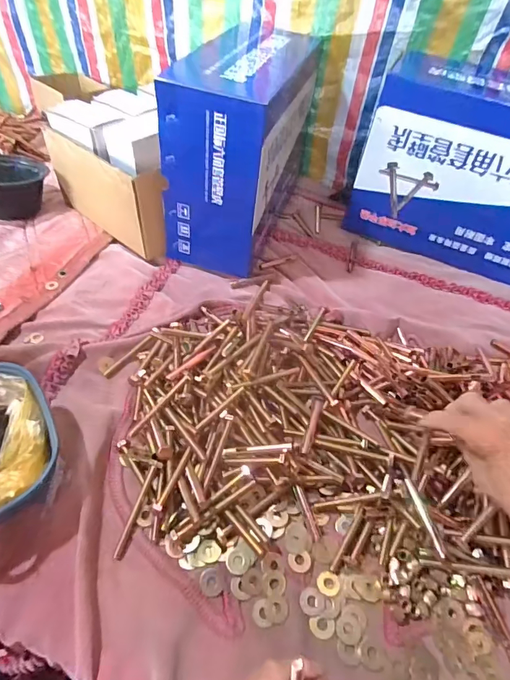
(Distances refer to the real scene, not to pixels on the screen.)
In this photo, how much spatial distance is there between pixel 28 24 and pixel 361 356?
1.10 metres

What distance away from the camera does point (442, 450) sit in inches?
20.65

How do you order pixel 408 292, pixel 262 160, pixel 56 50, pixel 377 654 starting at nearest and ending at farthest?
pixel 377 654 < pixel 262 160 < pixel 408 292 < pixel 56 50

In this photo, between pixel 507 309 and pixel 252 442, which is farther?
pixel 507 309

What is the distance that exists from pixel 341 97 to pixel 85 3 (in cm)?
60.0

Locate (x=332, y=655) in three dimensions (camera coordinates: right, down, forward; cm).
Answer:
(7.3, 30.1, 39.6)

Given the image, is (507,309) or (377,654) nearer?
(377,654)

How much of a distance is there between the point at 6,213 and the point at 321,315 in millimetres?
739

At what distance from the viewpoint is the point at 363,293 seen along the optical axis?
0.77 meters

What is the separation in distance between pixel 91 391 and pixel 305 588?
0.35 meters

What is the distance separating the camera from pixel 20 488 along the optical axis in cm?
40.8

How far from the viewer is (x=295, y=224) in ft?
2.93

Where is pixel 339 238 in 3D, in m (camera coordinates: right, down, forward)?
(0.178, -0.215, 0.875)

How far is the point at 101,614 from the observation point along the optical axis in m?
0.41

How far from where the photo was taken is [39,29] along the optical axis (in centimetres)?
98.8

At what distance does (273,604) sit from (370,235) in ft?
2.31

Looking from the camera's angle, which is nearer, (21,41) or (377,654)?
(377,654)

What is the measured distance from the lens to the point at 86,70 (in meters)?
1.01

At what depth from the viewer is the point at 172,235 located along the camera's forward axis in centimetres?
72.9

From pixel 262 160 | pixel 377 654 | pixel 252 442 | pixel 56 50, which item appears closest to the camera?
pixel 377 654

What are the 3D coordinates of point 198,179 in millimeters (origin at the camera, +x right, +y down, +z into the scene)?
(-88, -249, 645)

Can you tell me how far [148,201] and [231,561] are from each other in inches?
21.37

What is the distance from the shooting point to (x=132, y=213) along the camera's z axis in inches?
27.32
